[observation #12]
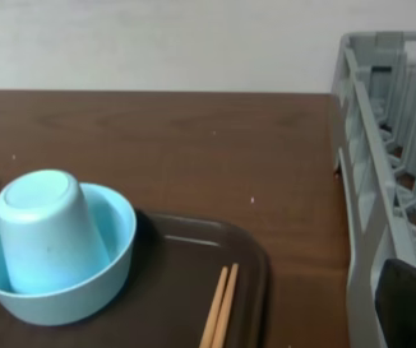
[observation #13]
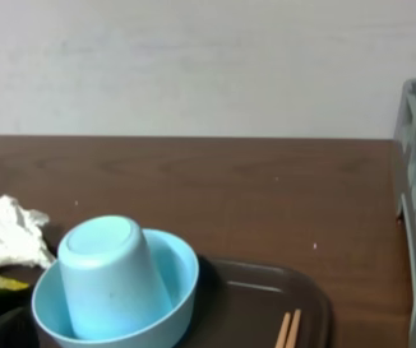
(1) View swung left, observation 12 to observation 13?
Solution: yes
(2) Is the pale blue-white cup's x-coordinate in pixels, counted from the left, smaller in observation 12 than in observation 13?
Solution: yes
